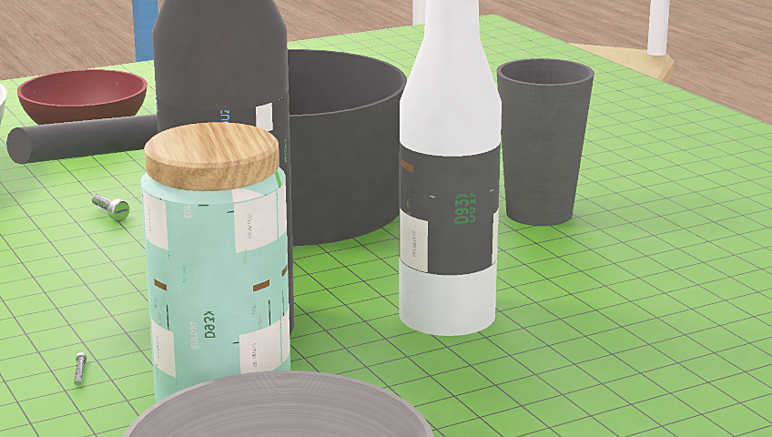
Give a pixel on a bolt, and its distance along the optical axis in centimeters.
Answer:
(113,207), 105.1 centimeters

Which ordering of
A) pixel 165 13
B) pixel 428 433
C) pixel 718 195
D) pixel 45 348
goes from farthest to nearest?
pixel 718 195
pixel 45 348
pixel 165 13
pixel 428 433

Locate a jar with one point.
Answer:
(215, 254)

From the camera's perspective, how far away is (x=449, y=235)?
2.827 feet

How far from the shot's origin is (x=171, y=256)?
0.743m

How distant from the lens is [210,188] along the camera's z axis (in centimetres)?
72.7

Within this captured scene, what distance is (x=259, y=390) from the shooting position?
0.761m

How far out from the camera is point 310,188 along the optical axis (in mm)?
1000

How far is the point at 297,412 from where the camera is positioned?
0.759 metres

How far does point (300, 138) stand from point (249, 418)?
0.912 feet

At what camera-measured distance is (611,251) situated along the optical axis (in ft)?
3.302

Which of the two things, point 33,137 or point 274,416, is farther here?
point 33,137

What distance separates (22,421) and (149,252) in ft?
0.402

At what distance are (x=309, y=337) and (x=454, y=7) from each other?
216 mm

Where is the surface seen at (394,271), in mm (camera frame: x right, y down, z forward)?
(6, 35, 975)

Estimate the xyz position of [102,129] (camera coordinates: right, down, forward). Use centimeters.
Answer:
(-17.4, -5.5, 90.2)

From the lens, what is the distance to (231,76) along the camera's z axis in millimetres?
803

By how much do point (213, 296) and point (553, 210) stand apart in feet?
1.205

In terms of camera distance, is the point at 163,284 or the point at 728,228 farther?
the point at 728,228
